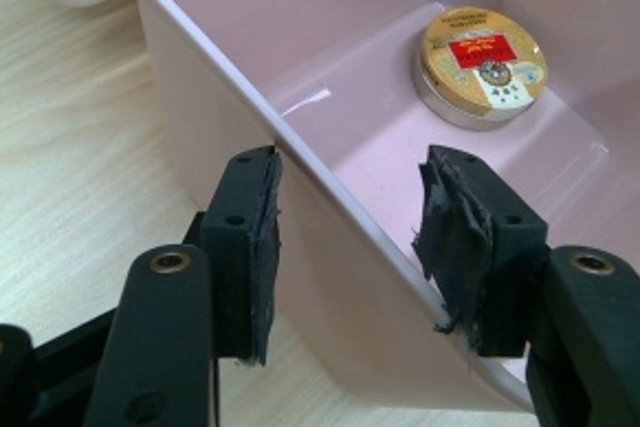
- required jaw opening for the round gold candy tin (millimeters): 66
